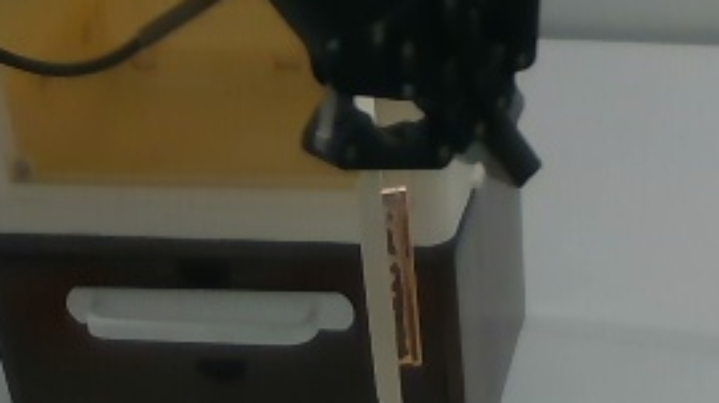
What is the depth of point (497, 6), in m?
0.651
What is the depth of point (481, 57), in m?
0.637
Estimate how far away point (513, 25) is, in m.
0.646
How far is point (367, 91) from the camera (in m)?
0.620
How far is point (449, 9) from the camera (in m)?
0.615
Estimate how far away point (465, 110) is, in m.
0.649
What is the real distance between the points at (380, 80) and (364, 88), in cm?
0.8
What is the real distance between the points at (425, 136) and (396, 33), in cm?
5.4
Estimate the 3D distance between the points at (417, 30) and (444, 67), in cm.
2.2
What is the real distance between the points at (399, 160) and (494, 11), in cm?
8.0
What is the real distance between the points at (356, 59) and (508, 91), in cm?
8.0
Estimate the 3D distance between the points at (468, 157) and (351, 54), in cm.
9.1
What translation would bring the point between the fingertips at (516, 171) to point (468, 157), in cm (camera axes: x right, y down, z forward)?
-2.3, -0.3, -1.8
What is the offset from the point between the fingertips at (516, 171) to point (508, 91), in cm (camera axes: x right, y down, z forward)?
-0.9, -2.8, -3.7
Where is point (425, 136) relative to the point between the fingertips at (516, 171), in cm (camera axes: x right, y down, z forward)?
-4.3, -0.9, -4.0
